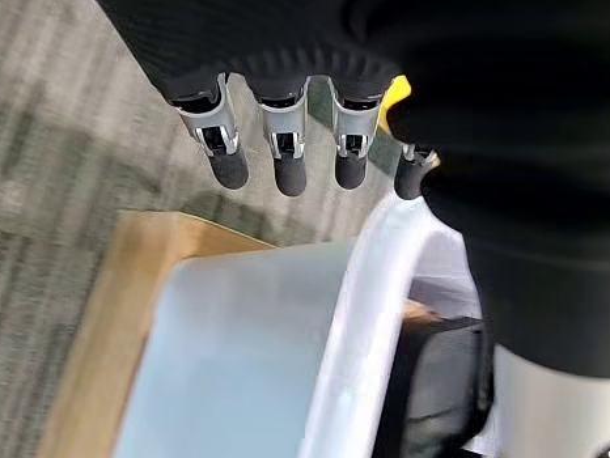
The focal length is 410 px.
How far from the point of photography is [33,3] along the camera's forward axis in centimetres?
66.0

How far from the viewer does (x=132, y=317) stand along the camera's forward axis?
50.8 centimetres

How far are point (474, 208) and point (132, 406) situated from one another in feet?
1.53

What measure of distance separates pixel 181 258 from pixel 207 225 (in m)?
0.07

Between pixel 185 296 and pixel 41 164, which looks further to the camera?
pixel 41 164

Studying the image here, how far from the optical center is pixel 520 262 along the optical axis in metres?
0.06

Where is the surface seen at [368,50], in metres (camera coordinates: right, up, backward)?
(0.010, 0.027, -0.067)

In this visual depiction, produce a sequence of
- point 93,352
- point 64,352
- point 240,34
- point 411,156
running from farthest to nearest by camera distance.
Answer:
1. point 64,352
2. point 93,352
3. point 411,156
4. point 240,34

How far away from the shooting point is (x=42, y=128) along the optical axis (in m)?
0.65

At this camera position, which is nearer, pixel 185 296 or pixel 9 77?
pixel 185 296

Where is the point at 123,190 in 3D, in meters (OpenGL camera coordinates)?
(-0.306, 0.063, -0.712)

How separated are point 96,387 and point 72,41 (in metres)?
0.54

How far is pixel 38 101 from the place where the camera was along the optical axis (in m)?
0.65

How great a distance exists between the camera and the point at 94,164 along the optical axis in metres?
0.69

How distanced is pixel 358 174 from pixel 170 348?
0.32 m

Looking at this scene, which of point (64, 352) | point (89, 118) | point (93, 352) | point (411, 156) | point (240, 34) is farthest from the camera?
point (89, 118)

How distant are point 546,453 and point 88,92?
782mm

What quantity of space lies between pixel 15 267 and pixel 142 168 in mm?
250

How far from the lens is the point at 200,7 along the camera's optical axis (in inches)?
2.86

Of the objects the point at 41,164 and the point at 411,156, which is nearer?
the point at 411,156

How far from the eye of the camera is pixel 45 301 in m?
0.62

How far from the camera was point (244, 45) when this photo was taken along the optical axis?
7.9 cm

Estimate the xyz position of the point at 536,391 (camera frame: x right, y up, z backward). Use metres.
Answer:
(0.040, -0.028, -0.067)
